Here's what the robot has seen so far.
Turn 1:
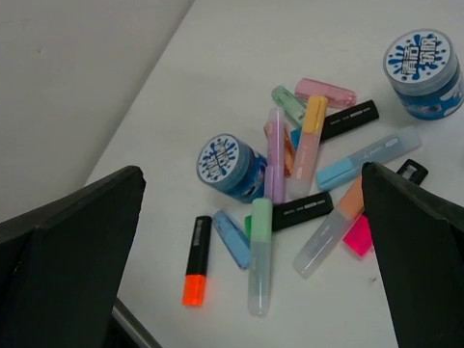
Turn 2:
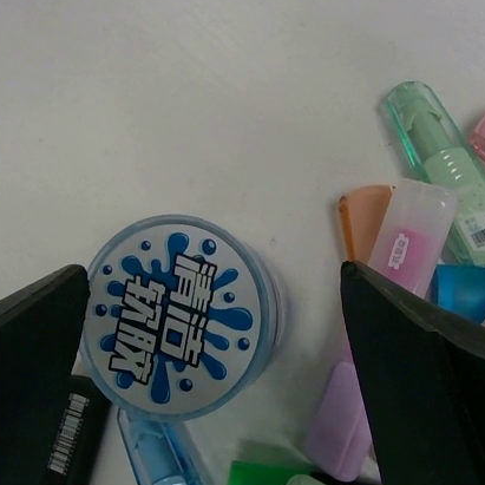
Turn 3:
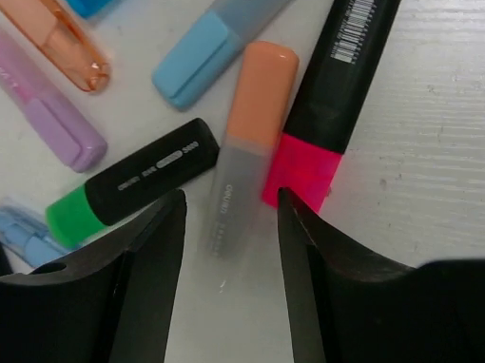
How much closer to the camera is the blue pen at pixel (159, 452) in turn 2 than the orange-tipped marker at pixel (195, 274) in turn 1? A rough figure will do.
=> 249 millimeters
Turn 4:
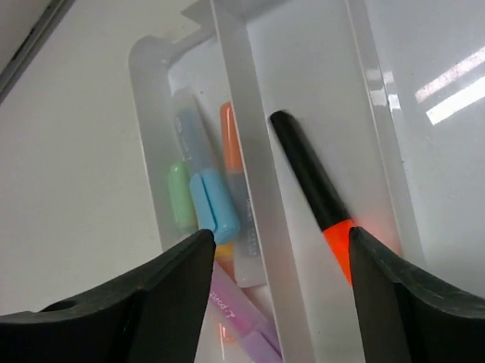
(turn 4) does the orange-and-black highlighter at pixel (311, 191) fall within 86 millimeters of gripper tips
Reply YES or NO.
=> YES
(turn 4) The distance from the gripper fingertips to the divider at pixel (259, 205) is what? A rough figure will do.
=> about 68 millimeters
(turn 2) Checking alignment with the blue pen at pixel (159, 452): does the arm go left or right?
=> left
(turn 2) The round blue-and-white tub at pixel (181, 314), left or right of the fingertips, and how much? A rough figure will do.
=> 10 millimeters to the left
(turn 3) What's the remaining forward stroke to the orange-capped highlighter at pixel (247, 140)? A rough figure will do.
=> about 26 millimeters
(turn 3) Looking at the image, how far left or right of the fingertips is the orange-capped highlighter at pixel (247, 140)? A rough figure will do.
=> 7 millimeters to the right
